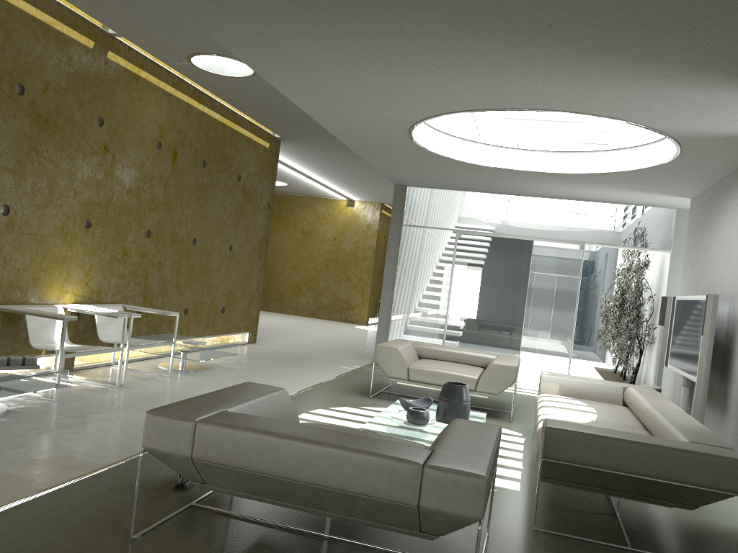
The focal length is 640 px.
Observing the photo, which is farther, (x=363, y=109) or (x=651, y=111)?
(x=363, y=109)

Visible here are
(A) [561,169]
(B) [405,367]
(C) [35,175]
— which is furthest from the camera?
(A) [561,169]

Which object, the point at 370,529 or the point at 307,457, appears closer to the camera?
the point at 307,457

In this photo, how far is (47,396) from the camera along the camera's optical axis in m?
5.14

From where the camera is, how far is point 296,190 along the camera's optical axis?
54.5 ft

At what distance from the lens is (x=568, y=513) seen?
12.6 ft

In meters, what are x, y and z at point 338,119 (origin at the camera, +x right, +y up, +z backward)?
(-0.29, 1.47, -6.00)

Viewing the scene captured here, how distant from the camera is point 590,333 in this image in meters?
14.6

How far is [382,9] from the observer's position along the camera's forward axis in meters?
3.44

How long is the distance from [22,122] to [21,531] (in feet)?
12.4

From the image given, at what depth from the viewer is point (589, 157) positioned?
6991 millimetres

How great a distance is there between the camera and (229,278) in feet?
30.1

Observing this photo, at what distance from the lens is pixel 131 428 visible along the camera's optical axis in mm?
4521

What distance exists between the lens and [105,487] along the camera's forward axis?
3.35 metres

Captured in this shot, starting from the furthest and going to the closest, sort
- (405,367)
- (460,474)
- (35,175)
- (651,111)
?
(405,367) > (35,175) > (651,111) > (460,474)

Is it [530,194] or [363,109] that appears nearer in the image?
[363,109]

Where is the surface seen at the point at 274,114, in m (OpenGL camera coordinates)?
(-1.28, 2.19, -8.65)

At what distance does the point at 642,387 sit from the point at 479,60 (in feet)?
11.2

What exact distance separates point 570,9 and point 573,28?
228 mm

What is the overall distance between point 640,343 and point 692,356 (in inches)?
135

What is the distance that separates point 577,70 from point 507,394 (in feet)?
16.4

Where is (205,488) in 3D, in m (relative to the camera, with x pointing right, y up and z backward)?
(-0.74, -0.96, -2.88)

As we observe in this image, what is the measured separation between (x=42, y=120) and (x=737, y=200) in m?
6.23
